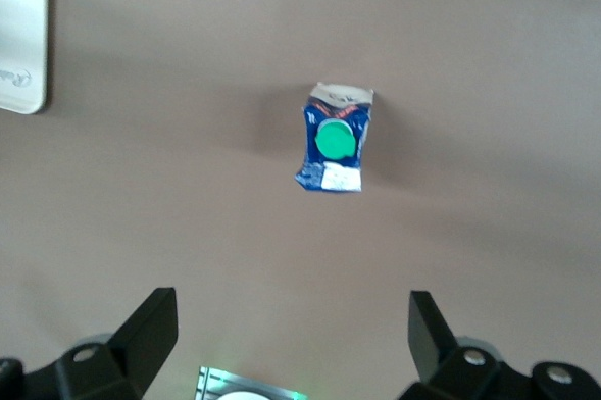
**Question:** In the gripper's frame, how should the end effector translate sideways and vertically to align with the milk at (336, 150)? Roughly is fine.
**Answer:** 2 cm to the right, 4 cm up.

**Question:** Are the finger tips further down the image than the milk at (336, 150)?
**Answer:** Yes.

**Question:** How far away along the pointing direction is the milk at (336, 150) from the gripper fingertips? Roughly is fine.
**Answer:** 18 cm.

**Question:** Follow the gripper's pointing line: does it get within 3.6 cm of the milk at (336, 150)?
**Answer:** No.

